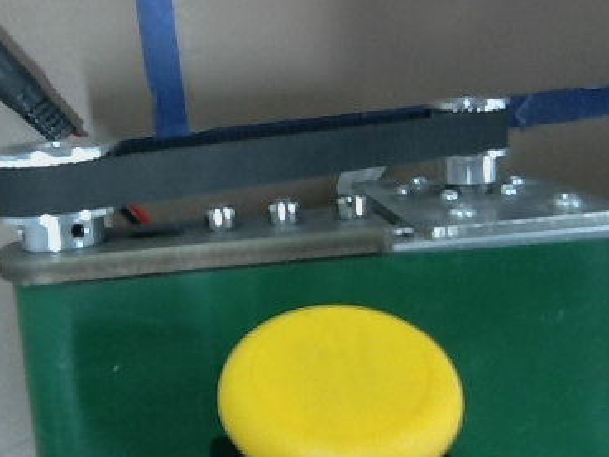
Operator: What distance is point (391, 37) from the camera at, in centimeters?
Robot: 22.5
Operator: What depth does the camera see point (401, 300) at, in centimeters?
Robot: 16.5
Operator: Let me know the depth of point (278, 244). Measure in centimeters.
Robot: 15.6
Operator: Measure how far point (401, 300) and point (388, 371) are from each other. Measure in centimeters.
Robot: 3.5
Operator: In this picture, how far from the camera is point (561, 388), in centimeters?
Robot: 17.7
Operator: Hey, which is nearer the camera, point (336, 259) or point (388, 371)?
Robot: point (388, 371)
